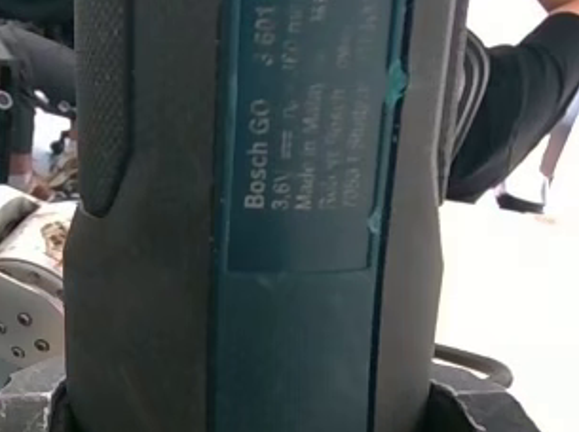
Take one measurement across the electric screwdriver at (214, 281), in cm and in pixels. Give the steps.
True span: about 3.5 cm
Opposite edges: (65, 278), (438, 287)
Span in the image = sqrt((438 - 65)^2 + (287 - 278)^2) = 373 px
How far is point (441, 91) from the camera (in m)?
0.063
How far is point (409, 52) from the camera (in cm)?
6.1
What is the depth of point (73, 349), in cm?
7.5
